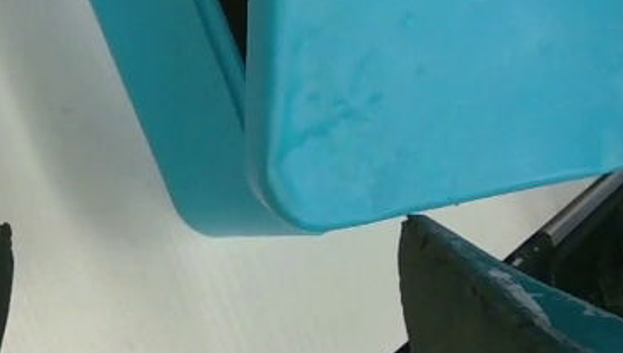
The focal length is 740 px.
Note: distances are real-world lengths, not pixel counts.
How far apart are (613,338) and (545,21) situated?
5.50 inches

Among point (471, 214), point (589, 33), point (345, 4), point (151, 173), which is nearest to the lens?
point (345, 4)

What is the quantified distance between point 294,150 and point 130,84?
89 mm

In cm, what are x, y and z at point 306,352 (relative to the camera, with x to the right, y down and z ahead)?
(-0.3, 7.1, 30.6)

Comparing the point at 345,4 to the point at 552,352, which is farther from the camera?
the point at 345,4

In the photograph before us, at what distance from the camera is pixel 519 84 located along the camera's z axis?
8.58 inches

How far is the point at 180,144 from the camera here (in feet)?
0.81

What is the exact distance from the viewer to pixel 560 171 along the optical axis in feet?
0.78

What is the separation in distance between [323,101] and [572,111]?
0.09 metres

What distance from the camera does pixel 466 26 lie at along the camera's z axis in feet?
0.66

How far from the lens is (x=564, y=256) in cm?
43.7

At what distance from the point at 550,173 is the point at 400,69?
6.8 centimetres

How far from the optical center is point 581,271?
0.45 metres

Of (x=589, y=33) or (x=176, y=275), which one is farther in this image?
(x=176, y=275)

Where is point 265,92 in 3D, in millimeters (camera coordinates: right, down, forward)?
(-12, -21, 183)

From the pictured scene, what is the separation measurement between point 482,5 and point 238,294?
0.14 metres

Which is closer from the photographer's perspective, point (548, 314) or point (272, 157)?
point (548, 314)

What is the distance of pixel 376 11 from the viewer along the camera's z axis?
0.615 ft

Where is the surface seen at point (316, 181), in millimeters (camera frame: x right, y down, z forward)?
(1, 1, 198)

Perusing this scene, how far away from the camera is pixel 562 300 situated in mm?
107

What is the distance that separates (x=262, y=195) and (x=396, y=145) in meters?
0.04

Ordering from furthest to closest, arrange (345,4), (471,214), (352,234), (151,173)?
(471,214), (352,234), (151,173), (345,4)

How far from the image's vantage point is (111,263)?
0.25 m
